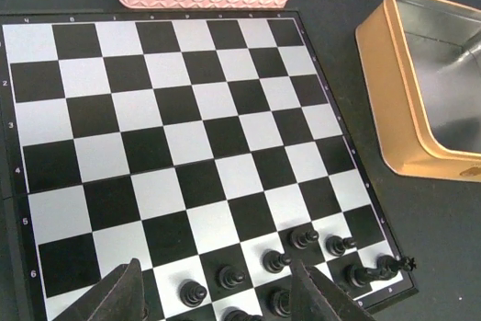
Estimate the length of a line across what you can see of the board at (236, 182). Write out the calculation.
Actual size ≈ 27.3 cm
Edge pixels: (5, 205), (362, 170)
Size in pixels = √((362 − 5)² + (205 − 170)²) = 359 px
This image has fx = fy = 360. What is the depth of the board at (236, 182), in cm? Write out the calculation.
Depth = focal length × actual size ÷ size in pixels = 360 × 27.3 ÷ 359 = 27.4 cm
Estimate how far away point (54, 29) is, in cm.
26.7
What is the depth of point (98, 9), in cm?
28.5
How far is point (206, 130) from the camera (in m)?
0.28
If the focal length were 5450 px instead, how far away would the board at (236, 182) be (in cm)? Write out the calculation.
Depth = focal length × actual size ÷ size in pixels = 5450 × 27.3 ÷ 359 = 414.4 cm
